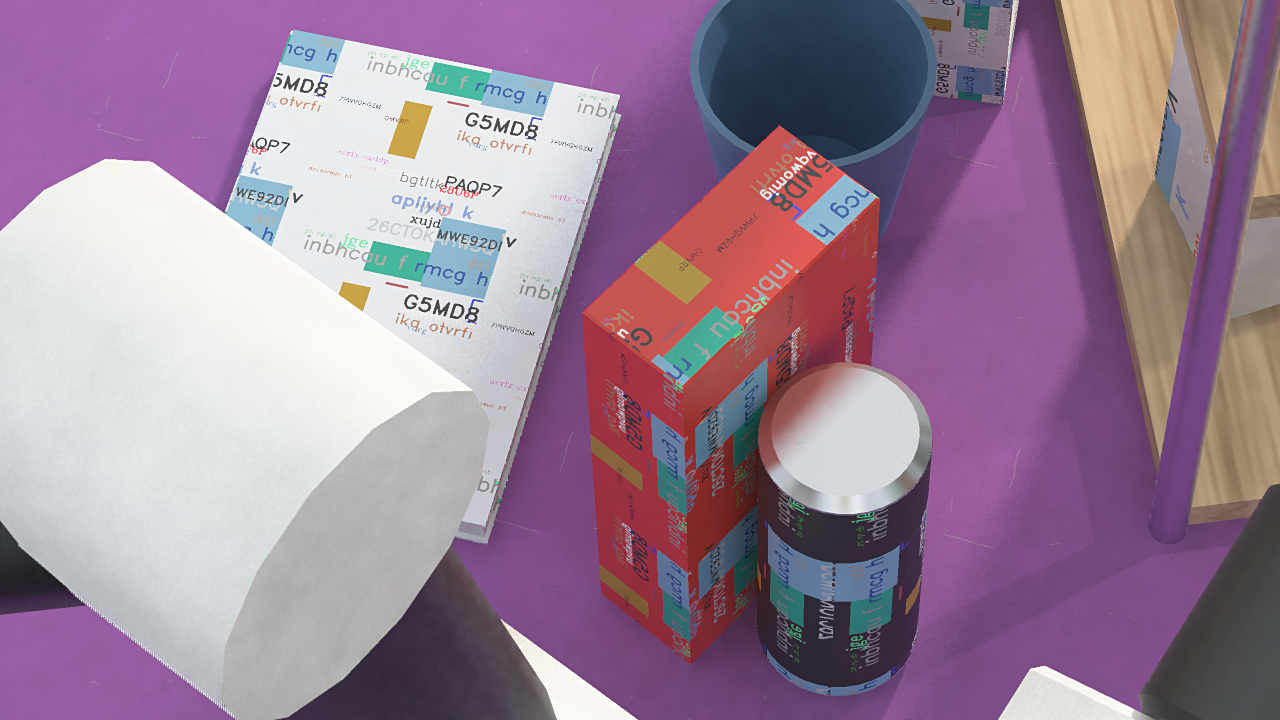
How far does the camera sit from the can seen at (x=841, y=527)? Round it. Approximately 1.2 m
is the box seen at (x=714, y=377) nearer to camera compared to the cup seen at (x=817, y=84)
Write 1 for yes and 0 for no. 1
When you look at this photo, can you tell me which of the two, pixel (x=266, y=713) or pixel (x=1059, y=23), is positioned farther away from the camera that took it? Pixel (x=1059, y=23)
